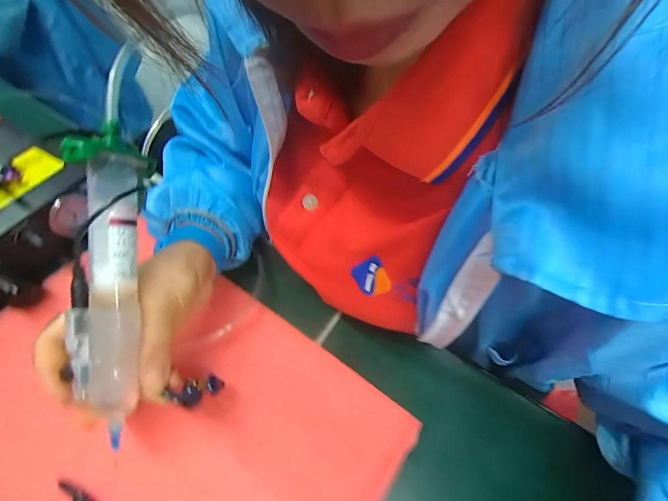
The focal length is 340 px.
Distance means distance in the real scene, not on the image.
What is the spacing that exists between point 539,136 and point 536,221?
3.1cm

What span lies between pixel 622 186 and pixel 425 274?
96mm

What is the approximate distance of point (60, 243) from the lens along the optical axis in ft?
1.099

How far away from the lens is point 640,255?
11.0cm

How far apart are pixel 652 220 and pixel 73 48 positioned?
97.6cm

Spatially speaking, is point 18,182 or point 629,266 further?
point 18,182

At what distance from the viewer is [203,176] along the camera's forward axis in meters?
0.324

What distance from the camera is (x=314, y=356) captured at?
28.4 centimetres

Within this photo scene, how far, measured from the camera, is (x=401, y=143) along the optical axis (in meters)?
0.159

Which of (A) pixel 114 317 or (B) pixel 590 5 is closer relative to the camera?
(B) pixel 590 5

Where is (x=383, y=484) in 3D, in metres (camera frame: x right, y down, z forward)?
(0.035, 0.165, 0.240)

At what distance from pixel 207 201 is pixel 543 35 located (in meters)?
0.266

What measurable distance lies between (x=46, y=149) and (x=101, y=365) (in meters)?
0.302

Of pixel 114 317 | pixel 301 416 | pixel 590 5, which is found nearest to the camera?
pixel 590 5

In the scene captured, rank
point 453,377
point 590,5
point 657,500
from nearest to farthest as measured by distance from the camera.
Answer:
1. point 590,5
2. point 657,500
3. point 453,377

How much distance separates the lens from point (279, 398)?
26.3 centimetres

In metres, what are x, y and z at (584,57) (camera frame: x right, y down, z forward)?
(0.082, -0.063, 0.111)

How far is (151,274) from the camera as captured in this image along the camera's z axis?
0.768ft

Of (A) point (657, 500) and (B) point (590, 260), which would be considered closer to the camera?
(B) point (590, 260)

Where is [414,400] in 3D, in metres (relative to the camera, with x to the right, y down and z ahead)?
(0.069, 0.128, 0.289)

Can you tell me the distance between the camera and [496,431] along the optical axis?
274 mm

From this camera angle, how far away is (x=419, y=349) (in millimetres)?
306

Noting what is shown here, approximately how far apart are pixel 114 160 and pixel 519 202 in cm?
22.3
